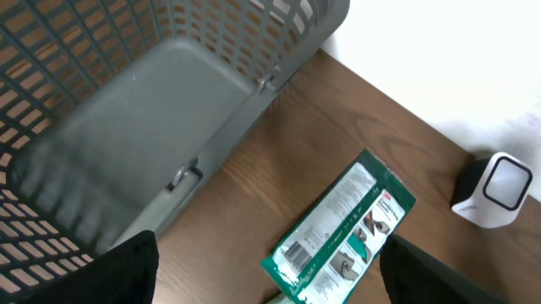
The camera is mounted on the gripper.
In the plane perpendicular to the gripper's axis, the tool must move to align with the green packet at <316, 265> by 7 cm right and 27 cm down.
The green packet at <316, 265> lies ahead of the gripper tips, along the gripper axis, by 23 cm.
